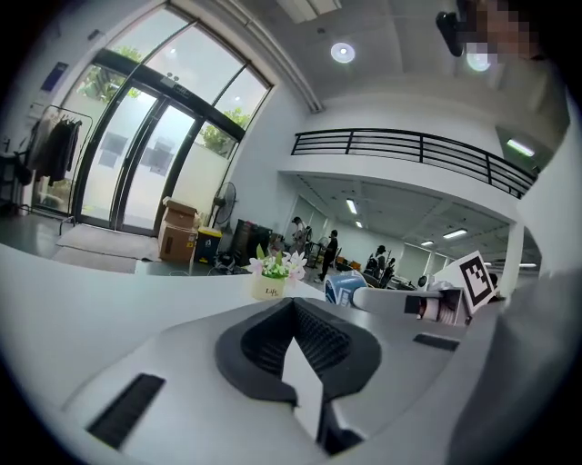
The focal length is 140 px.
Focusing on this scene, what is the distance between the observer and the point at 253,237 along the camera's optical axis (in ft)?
8.249

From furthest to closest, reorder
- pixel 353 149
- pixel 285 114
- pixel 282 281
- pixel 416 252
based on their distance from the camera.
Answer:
pixel 416 252
pixel 285 114
pixel 353 149
pixel 282 281

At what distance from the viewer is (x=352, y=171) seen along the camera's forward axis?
231.5 centimetres

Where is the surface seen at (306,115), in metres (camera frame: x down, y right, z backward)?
(-3.616, 0.498, -3.511)

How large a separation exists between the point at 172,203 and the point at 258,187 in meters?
1.874

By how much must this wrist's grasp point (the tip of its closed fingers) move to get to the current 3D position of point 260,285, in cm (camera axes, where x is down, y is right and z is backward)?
(12.0, -10.5, -30.7)

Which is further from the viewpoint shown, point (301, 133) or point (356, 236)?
point (356, 236)

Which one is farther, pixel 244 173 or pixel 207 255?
pixel 244 173

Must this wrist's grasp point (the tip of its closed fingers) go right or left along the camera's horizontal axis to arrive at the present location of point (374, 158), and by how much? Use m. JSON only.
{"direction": "right", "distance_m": 1.515}

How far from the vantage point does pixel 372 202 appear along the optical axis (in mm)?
3661

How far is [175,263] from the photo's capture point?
5.126 feet

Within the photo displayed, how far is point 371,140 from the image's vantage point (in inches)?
92.32

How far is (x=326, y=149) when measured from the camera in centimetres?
290.3

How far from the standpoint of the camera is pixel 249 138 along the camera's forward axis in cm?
254.6

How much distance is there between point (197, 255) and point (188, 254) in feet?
0.478

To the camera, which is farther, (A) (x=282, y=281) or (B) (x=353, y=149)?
(B) (x=353, y=149)

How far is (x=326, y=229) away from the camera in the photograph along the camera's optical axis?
6.427 metres

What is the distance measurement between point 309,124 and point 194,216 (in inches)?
150.45

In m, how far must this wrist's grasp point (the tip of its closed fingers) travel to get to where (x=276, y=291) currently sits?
0.361

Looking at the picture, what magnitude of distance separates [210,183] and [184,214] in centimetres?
93.4

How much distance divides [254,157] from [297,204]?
7.155 ft

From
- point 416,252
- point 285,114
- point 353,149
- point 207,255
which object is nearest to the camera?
point 207,255

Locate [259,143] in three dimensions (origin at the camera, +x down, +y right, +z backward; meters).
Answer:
(-1.988, -0.705, -2.757)

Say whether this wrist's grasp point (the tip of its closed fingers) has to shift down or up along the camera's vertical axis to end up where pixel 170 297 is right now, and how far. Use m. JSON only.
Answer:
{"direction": "down", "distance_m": 0.108}

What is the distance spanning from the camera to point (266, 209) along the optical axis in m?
3.508

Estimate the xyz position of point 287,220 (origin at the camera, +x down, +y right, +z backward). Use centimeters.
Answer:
(-35.9, -9.6, -427.7)

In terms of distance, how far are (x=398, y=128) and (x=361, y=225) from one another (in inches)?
160.02
